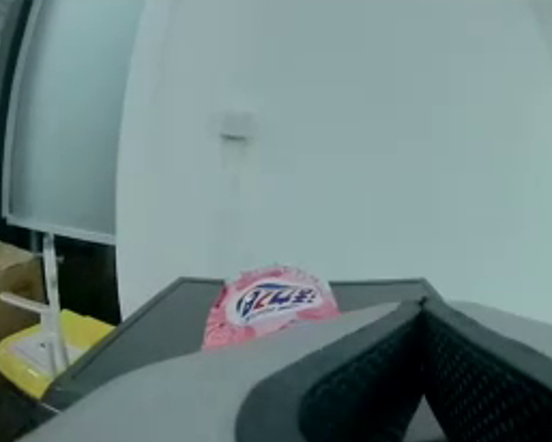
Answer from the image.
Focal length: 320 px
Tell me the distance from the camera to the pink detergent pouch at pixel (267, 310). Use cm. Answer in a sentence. Measured from the camera, the pink detergent pouch at pixel (267, 310) is 56.0 centimetres away.
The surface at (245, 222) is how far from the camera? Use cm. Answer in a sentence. In camera coordinates, the surface at (245, 222) has a depth of 105.9 centimetres.
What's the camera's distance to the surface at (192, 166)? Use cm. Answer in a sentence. Looking through the camera, the surface at (192, 166) is about 105.4 centimetres away.
